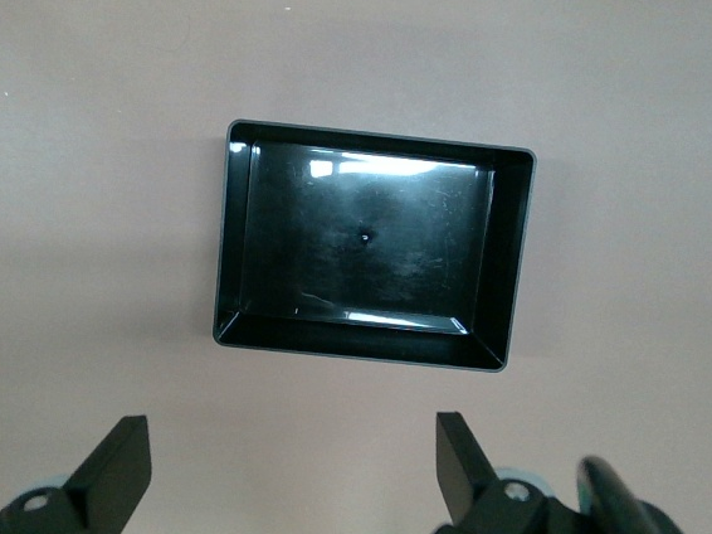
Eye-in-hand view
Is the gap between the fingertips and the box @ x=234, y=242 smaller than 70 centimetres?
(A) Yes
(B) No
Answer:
A
